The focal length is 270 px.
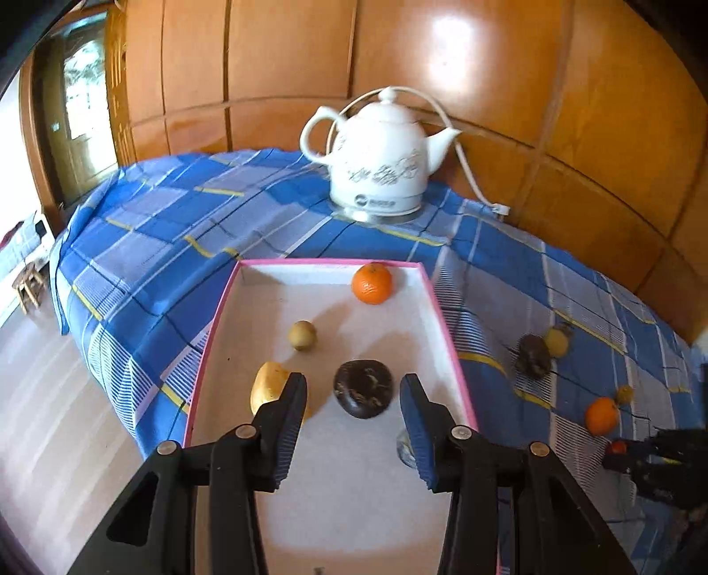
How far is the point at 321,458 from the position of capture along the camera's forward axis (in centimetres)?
16.6

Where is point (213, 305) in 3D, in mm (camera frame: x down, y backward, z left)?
(-3, -248, 139)

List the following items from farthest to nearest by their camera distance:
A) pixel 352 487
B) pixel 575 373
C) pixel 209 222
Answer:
pixel 209 222 > pixel 575 373 > pixel 352 487

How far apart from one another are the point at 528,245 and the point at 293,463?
19.01 inches

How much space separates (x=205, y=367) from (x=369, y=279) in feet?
0.526

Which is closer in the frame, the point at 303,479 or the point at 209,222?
the point at 303,479

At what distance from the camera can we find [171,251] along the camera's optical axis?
0.290 metres

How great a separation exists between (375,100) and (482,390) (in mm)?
539

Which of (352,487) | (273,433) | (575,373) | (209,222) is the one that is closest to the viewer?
(273,433)

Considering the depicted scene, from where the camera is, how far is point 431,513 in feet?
0.459

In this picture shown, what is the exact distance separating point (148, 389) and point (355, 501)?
0.621 ft

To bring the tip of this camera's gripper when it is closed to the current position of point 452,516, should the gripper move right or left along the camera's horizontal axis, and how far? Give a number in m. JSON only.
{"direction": "right", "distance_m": 0.025}

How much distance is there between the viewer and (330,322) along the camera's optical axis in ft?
0.820

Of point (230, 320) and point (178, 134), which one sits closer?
point (230, 320)

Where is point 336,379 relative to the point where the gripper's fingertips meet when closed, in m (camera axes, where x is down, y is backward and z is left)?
(0.014, -0.055, 0.011)

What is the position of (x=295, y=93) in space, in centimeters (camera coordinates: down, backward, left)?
(-49.7, -47.2, 13.0)

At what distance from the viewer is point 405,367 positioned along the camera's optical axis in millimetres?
222

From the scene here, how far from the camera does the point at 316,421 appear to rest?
185mm

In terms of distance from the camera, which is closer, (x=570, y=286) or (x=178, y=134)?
(x=570, y=286)

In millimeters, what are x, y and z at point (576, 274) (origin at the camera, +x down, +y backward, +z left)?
(-64, -371, -412)

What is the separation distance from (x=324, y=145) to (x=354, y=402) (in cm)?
58.4

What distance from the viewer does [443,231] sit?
0.388 metres

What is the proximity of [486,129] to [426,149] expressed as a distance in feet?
0.595

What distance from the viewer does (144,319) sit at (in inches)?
9.09

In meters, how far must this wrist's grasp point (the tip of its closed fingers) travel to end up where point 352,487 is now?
0.087

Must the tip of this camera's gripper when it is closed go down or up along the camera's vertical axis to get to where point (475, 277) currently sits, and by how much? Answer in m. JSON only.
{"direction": "up", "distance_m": 0.074}

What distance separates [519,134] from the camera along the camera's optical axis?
13.82 inches
